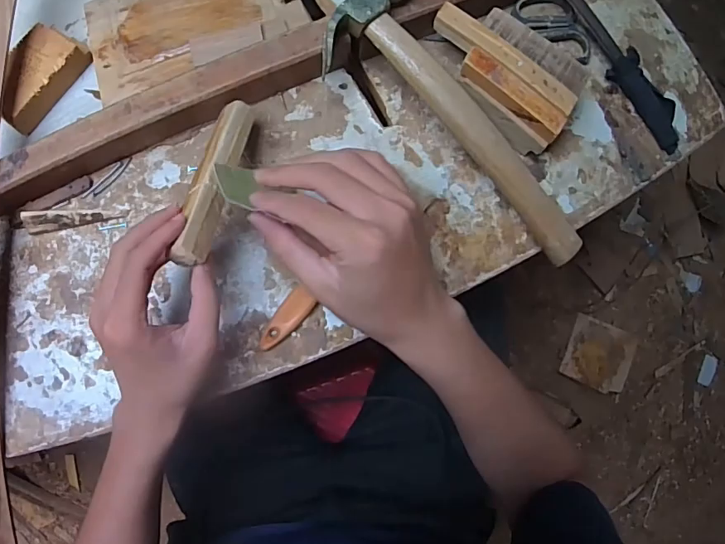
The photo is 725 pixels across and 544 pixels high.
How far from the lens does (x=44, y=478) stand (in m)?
1.090

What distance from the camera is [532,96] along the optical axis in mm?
426

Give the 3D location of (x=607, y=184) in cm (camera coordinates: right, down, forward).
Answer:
(26.3, -7.9, 48.7)

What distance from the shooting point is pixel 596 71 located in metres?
0.510

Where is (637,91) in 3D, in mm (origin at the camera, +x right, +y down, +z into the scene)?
(328, -183, 497)

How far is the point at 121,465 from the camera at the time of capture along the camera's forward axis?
34.6cm

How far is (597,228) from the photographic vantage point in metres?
1.391

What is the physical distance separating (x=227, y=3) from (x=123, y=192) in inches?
8.70

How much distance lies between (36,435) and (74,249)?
7.38 inches

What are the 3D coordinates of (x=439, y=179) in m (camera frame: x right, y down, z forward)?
(0.073, -0.082, 0.463)

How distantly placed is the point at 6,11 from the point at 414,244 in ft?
1.466

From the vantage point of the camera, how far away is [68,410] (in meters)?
0.398

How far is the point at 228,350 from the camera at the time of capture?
0.421 m

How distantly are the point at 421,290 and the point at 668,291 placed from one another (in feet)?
4.724

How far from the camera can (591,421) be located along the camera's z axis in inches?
51.10

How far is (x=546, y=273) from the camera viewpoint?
1.352 metres
